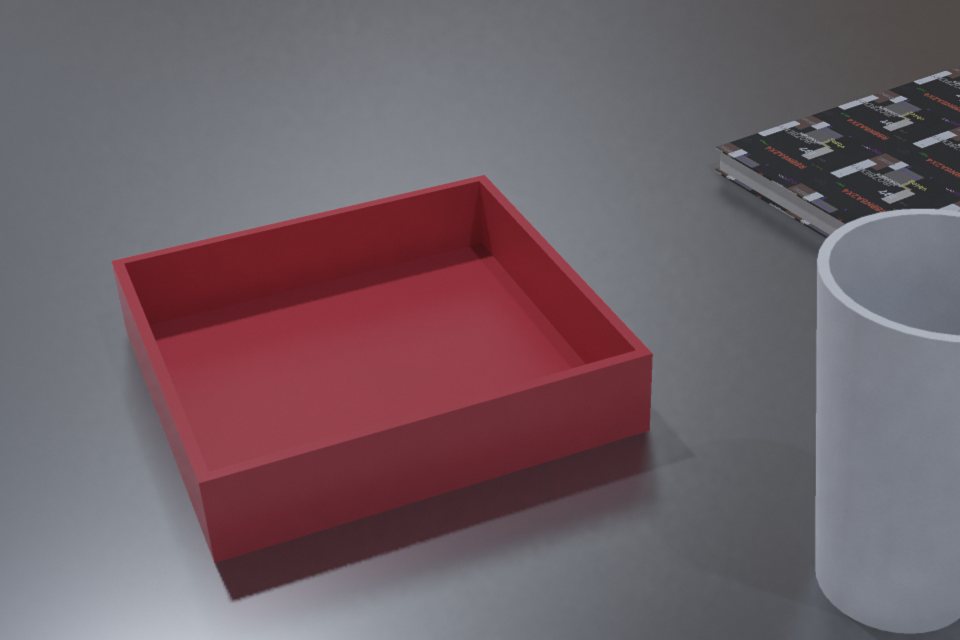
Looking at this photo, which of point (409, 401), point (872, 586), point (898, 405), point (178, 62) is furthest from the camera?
point (178, 62)

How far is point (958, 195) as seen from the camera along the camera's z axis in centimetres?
59.7

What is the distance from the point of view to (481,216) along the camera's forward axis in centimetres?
58.9

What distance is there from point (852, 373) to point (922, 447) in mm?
26

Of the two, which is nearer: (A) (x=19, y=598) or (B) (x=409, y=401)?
(A) (x=19, y=598)

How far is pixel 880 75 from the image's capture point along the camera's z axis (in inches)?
28.85

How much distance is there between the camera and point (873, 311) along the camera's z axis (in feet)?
1.319

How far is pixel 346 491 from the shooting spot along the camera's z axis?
448 millimetres

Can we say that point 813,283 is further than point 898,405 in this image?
Yes

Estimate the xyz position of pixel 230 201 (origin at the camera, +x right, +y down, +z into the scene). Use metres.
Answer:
(-0.116, -0.055, 0.643)

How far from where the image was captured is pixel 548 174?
65.4 cm

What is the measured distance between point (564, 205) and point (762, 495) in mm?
209

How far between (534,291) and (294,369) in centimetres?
10.1

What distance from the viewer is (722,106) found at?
0.708 metres

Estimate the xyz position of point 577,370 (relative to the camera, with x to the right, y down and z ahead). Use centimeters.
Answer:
(3.3, 1.7, 46.5)

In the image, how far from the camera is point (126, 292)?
51.7cm

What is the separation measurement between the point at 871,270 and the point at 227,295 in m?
0.270
